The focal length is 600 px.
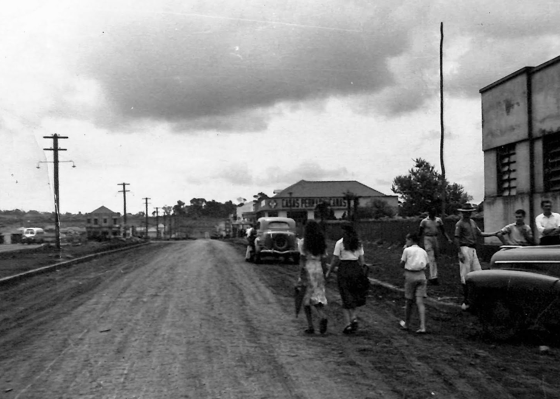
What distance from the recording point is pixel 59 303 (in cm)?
1199

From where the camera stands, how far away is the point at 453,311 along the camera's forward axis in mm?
10199

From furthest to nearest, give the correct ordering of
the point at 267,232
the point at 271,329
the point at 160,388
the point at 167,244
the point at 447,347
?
the point at 167,244 → the point at 267,232 → the point at 271,329 → the point at 447,347 → the point at 160,388

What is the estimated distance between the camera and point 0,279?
17.0 metres

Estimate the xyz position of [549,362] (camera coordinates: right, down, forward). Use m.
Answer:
(2.86, 1.73, 6.39)

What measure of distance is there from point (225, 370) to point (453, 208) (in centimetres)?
5298

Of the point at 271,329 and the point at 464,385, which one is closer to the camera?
the point at 464,385

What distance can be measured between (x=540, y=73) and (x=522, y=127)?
1475 mm

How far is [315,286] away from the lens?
335 inches

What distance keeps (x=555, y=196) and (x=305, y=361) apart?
1041cm

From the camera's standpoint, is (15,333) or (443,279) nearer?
(15,333)

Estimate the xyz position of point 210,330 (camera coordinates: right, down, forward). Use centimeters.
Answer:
(-97, 184, 849)

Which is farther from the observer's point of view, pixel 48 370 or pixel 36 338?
pixel 36 338

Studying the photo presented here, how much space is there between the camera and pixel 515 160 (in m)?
16.6

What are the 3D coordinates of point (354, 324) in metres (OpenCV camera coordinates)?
(1.05, 1.76, 8.49)

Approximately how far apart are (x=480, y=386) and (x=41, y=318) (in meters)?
7.30

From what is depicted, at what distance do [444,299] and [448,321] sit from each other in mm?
1872

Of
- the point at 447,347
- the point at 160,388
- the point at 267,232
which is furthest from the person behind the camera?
the point at 267,232

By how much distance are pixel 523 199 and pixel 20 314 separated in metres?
12.4

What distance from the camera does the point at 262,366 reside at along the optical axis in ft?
20.9

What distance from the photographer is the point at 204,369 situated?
6.22 m

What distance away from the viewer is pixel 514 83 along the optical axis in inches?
644

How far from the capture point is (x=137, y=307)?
1091 centimetres
